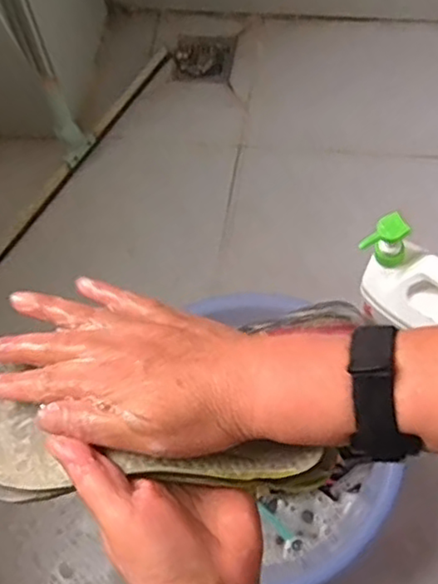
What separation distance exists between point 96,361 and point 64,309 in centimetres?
4.8

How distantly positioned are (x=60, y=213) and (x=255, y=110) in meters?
0.351

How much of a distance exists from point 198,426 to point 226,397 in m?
0.021

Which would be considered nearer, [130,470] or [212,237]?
[130,470]

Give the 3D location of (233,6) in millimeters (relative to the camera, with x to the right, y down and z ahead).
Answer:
(33, -487, 1191)

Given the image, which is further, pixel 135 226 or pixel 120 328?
pixel 135 226

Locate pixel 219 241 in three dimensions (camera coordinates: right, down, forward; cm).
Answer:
(0.4, -7.3, 100.8)

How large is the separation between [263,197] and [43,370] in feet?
2.357

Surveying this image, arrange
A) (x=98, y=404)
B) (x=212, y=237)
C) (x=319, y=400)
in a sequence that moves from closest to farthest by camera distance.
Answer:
(x=319, y=400) < (x=98, y=404) < (x=212, y=237)

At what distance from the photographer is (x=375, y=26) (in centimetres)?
112.8

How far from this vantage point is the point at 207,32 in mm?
1197

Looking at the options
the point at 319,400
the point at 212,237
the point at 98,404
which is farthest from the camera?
the point at 212,237

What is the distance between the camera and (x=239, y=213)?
1.030 metres

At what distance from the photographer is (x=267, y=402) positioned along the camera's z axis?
32.3cm

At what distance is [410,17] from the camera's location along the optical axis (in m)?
1.119

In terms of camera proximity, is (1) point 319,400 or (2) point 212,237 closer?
(1) point 319,400

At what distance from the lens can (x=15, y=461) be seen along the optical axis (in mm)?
378

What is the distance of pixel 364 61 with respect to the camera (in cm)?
109.3

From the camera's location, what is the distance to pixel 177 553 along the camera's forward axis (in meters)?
0.317

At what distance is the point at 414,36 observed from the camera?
1.106 metres

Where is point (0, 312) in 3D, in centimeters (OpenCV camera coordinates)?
(-31.1, 3.5, 101.0)

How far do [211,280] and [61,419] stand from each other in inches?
25.43

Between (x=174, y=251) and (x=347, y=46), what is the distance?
18.14 inches
